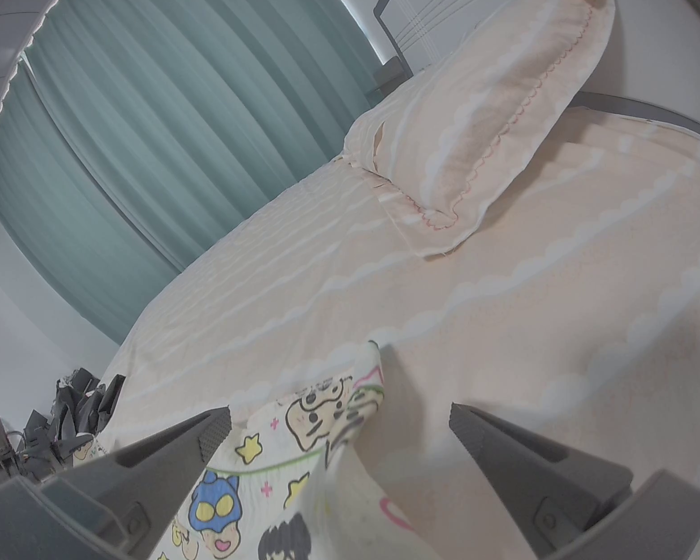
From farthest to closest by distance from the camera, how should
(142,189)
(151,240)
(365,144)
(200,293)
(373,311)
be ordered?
(151,240), (142,189), (200,293), (365,144), (373,311)

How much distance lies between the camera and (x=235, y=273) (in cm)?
45.3

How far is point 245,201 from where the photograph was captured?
125.8cm

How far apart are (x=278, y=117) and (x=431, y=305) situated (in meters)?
1.322

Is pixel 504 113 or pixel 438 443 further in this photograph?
pixel 504 113

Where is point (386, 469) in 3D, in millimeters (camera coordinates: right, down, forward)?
(19, 89, 89)

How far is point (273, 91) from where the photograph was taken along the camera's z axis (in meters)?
0.967

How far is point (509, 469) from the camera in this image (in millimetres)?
46

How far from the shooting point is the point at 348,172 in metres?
0.517

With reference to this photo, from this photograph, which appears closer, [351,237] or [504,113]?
[504,113]

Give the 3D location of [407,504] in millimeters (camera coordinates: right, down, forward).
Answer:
(27, 96, 73)

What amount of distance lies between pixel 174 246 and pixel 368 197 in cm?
156.4

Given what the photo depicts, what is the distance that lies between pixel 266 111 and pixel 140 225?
3.640ft

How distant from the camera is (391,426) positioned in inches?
4.11

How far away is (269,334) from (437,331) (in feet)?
0.526

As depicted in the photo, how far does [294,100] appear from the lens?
1024mm

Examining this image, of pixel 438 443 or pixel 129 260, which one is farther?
pixel 129 260

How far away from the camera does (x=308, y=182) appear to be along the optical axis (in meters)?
0.757

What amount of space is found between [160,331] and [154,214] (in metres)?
1.151

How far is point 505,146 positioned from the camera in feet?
0.588

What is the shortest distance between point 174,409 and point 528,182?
18.26 inches

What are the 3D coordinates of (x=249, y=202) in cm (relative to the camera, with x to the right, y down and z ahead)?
(-58.7, -46.6, 126.4)

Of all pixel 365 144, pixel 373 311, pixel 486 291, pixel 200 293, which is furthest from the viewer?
pixel 200 293
